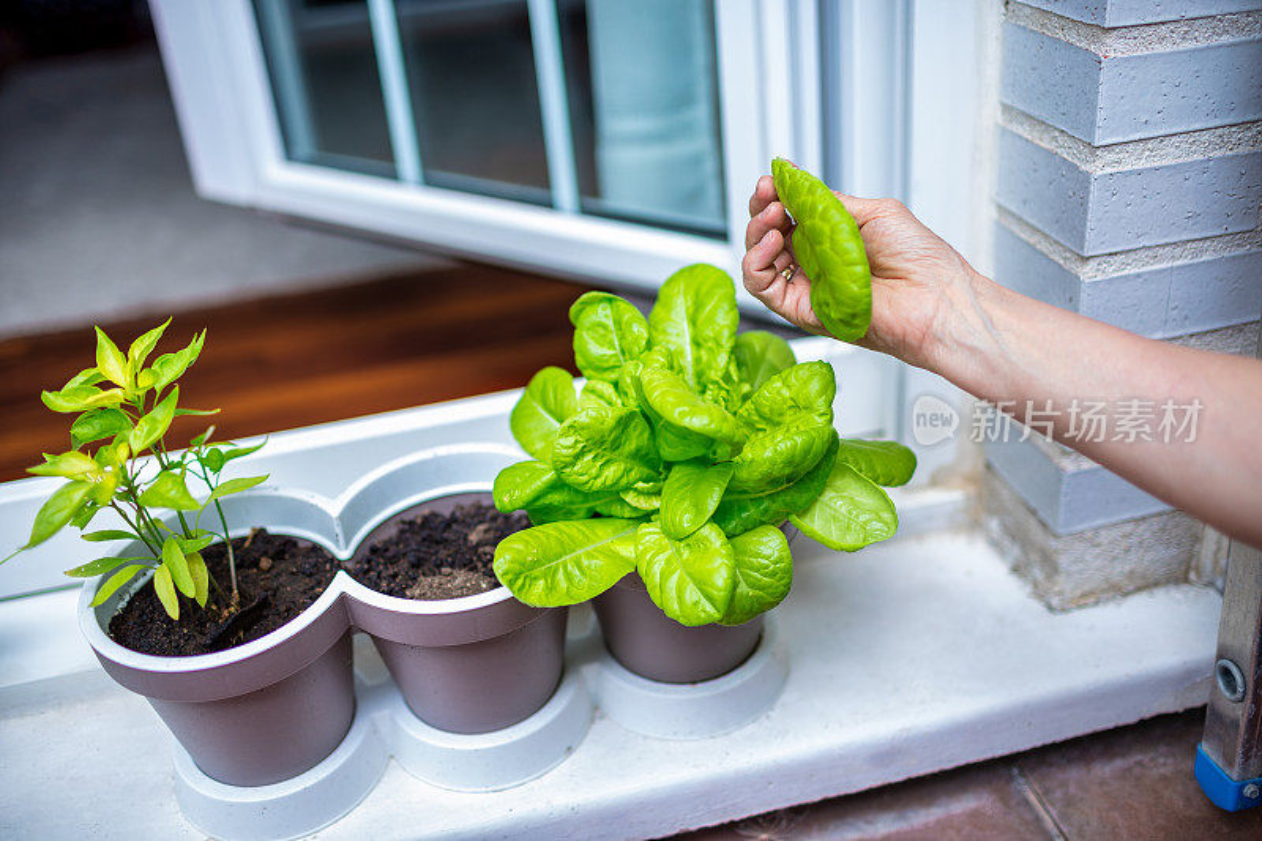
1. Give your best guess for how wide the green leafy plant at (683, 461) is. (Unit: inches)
9 in wide.
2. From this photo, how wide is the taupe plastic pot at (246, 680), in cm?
Best guess: 17 cm.
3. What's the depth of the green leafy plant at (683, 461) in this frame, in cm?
Somewhere near 92 cm.
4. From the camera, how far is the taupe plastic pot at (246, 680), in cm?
Around 90 cm.
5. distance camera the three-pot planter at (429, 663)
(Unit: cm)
I'd estimate 95 cm.
